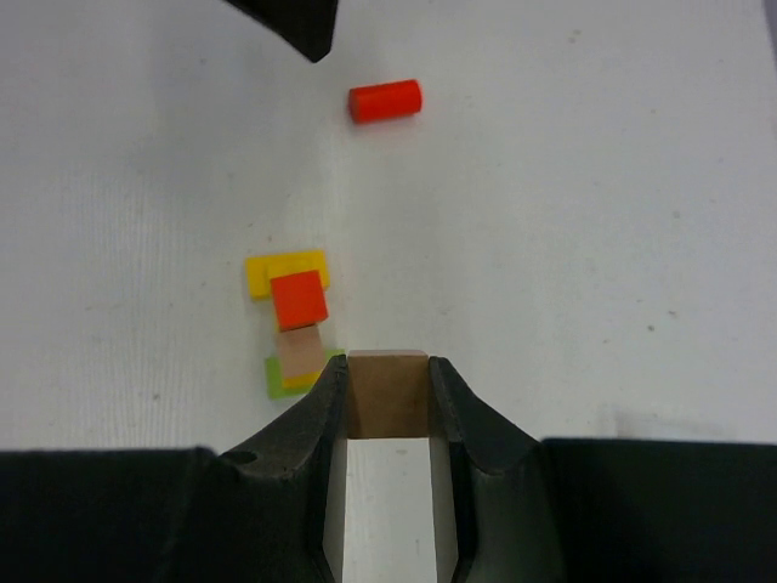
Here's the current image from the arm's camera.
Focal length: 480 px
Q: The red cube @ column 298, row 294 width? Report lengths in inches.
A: ~1.0 inches
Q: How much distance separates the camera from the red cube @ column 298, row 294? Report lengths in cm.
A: ~23.8 centimeters
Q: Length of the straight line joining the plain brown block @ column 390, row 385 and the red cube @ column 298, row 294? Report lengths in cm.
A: ~11.3 centimeters
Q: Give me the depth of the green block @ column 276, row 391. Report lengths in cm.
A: ~28.4 centimeters
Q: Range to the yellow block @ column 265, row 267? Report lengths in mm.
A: ~297 millimeters
